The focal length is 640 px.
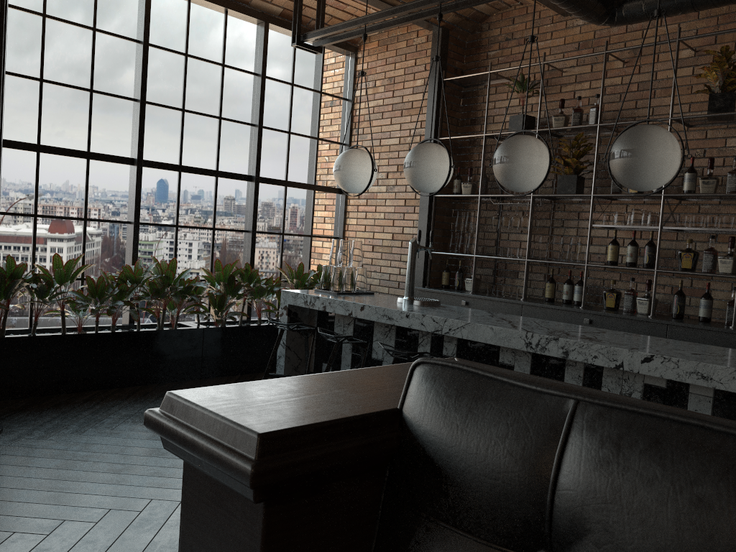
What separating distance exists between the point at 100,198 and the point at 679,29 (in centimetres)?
480

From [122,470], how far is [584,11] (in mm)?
4326

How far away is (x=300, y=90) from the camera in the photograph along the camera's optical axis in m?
6.81

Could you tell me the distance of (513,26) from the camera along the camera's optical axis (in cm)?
620

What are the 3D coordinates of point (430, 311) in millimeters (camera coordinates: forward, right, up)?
(4083, 403, -228)

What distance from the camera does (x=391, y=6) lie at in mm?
5835

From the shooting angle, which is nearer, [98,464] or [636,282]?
[98,464]

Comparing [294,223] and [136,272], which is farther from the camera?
[294,223]

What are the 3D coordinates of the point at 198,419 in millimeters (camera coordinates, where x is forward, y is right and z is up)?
(578, -154, -130)

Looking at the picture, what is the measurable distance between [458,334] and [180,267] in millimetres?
3308

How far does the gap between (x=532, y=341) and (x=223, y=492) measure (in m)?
2.94

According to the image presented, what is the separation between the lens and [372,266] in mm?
6983

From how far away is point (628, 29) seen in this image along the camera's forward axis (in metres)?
5.38

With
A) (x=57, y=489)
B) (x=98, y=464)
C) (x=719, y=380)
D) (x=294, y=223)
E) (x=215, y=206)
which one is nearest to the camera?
(x=719, y=380)

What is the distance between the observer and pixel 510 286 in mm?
6121

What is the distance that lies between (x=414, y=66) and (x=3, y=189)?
13.1 ft

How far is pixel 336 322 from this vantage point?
15.7 feet

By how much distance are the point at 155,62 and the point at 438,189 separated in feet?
10.0

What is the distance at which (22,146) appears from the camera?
499 centimetres

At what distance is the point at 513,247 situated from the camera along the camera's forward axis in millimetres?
6163

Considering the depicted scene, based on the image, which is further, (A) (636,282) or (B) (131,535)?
(A) (636,282)

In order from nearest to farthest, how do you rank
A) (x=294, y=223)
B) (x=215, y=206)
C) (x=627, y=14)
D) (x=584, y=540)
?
(x=584, y=540) → (x=627, y=14) → (x=215, y=206) → (x=294, y=223)

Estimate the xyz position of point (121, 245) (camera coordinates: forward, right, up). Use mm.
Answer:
(5618, -2176, 269)
